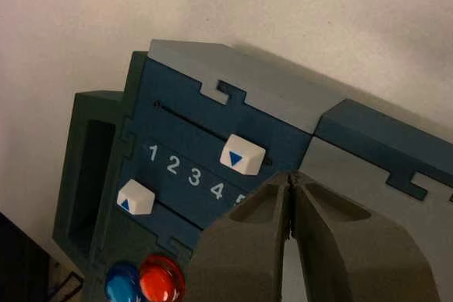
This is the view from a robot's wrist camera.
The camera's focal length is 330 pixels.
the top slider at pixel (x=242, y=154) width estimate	20 mm.
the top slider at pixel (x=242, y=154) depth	151 mm.
